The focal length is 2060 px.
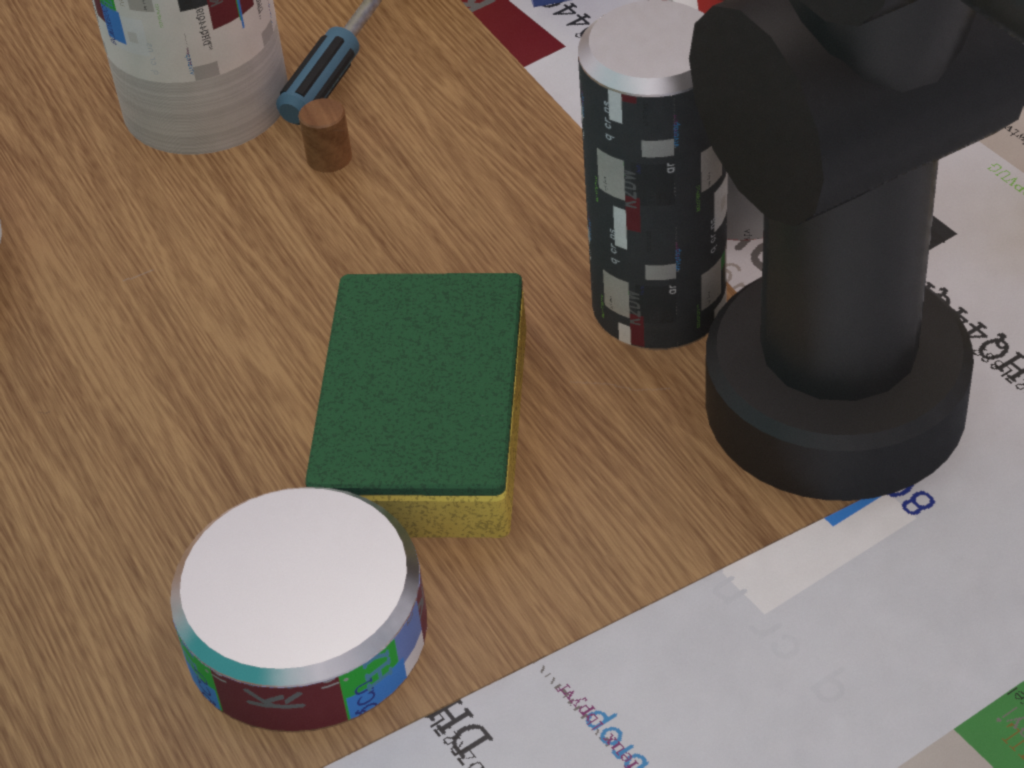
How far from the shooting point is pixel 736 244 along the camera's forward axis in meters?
0.84

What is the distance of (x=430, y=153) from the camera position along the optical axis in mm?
896

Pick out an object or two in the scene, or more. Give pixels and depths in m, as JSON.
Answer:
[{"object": "cylinder", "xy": [325, 135], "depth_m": 0.876}, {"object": "can", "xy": [300, 609], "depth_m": 0.685}]

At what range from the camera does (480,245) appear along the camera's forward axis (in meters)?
0.85

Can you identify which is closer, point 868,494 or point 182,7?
point 868,494

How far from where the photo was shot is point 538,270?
84.0cm

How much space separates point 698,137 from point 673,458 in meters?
0.12

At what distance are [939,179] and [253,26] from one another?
0.977 ft

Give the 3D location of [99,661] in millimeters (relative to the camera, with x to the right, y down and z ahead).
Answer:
(-144, 97, 719)

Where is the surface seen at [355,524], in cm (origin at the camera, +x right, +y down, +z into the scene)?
(-5.4, 4.8, 70.8)

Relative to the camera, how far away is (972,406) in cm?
77.4

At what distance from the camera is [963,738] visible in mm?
675

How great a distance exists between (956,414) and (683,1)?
0.18m

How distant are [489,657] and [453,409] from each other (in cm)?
9.5

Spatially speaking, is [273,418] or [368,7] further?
[368,7]

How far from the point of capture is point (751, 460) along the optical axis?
0.75 meters

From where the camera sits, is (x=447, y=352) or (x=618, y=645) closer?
(x=618, y=645)

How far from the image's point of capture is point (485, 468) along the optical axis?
2.388ft
